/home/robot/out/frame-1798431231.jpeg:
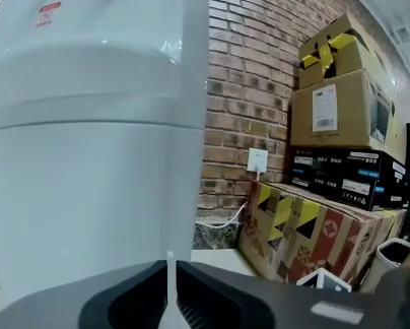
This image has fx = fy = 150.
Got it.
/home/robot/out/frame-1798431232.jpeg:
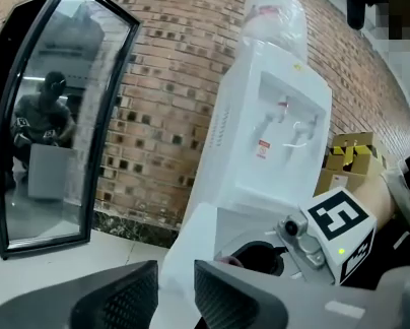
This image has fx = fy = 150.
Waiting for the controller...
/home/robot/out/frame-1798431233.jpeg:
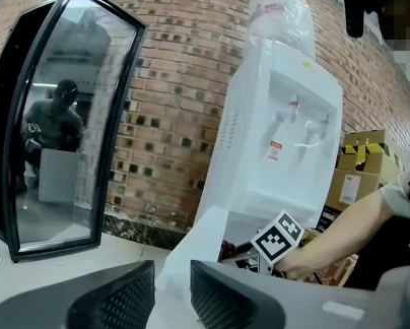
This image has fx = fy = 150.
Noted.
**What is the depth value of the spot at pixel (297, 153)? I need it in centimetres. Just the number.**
39.8

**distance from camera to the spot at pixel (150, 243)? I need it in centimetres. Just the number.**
69.1

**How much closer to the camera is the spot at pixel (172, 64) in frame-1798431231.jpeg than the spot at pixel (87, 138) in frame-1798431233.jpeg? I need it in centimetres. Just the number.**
34.4

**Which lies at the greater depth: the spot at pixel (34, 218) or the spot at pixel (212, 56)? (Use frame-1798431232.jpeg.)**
spot at pixel (212, 56)

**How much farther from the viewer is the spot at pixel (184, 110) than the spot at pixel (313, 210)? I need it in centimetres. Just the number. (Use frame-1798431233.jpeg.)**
33.9

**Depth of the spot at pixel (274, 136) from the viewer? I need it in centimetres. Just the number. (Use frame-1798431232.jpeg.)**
40.5

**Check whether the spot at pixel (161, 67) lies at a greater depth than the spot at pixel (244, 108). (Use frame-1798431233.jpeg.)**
yes

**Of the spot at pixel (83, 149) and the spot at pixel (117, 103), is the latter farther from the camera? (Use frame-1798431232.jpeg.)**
yes

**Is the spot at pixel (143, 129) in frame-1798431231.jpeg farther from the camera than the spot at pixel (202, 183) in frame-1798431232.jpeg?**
no

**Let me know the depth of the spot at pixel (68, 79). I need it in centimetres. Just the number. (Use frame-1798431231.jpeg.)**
8.8

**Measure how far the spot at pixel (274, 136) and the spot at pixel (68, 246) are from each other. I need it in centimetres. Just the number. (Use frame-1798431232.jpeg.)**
84.0

